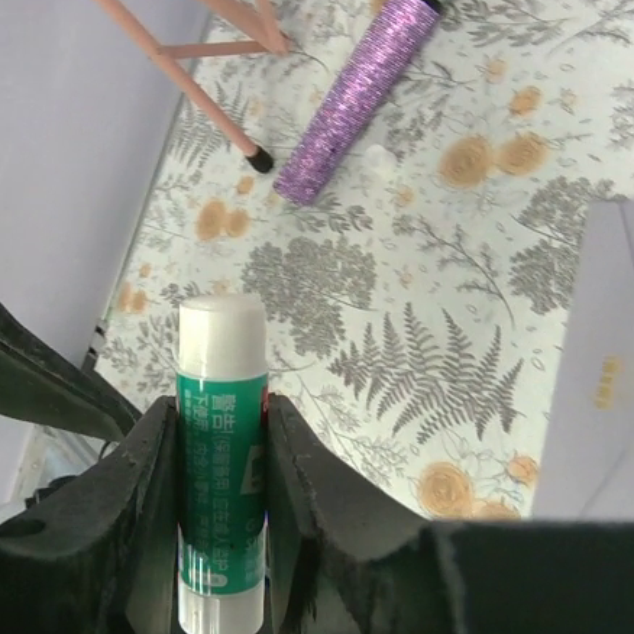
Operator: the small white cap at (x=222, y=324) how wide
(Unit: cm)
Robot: 1.7 cm
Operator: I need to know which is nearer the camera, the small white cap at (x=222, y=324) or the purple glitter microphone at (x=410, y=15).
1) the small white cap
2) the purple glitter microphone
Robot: 1
